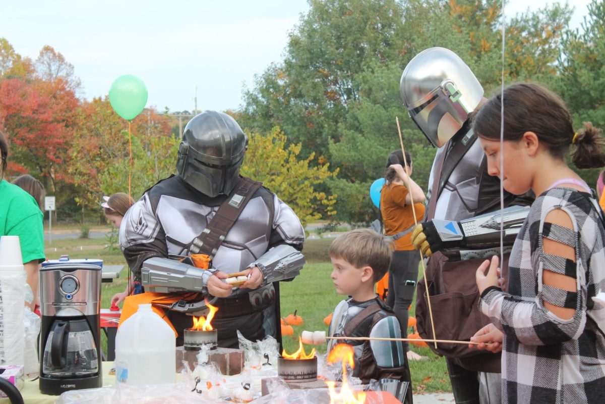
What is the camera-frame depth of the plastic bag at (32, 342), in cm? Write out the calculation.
Opposite edges: (32, 311), (32, 377)
Actual size parallel to the image plane ≈ 23.8 cm
Apparent size = 377 - 311 = 66 px
Focal length ≈ 680 px
Distance = focal length × actual size / apparent size = 680 × 23.8 / 66 = 245.2 cm
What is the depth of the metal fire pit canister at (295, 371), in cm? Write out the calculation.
Opposite edges: (277, 370), (317, 369)
Actual size parallel to the image plane ≈ 11.7 cm
Apparent size = √((317 - 277)² + (370 - 369)²) = 40 px
Distance = focal length × actual size / apparent size = 680 × 11.7 / 40 = 198.9 cm
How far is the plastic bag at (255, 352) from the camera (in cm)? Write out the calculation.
Opposite edges: (237, 331), (275, 373)
Actual size parallel to the image plane ≈ 22.1 cm
Apparent size = √((275 - 237)² + (373 - 331)²) = 57 px
Distance = focal length × actual size / apparent size = 680 × 22.1 / 57 = 263.6 cm
